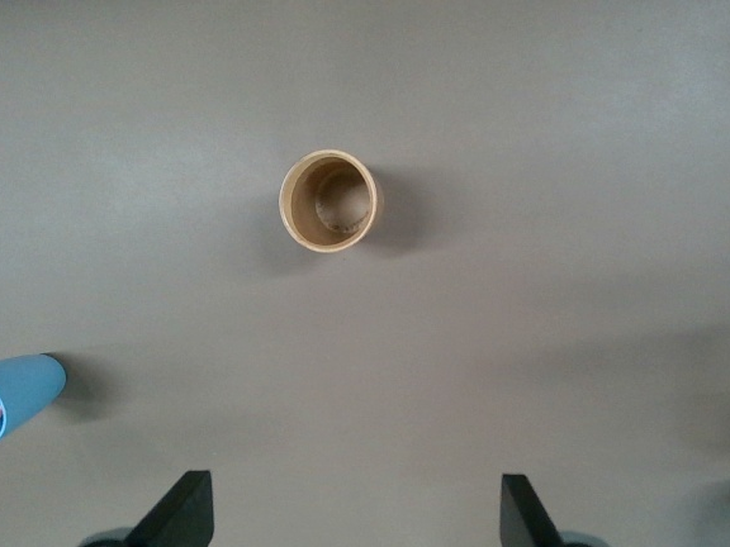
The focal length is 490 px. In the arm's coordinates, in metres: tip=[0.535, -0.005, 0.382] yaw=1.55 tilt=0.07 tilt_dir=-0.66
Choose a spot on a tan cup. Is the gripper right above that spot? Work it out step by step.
Tan cup: pixel (332, 201)
Spot straight below the gripper: (395, 299)
Gap right in the image ≈ -0.063 m
Gap up in the image ≈ 0.106 m
Image right, in the arm's axes = (cos(yaw), sin(yaw)) = (cos(1.55), sin(1.55)) = (0.021, 1.000)
Image up, in the arm's axes = (-sin(yaw), cos(yaw)) = (-1.000, 0.021)
Move = gap right × image right + gap up × image up = -0.063 × (0.021, 1.000) + 0.106 × (-1.000, 0.021) = (-0.107, -0.061) m
New position = tip + move = (0.535, -0.005) + (-0.107, -0.061) = (0.428, -0.066) m
Distance to move = √((-0.107)² + (-0.061)²) = 0.123 m
Lined up (within 0.02 m)? 0.123 ≥ 0.02, so no
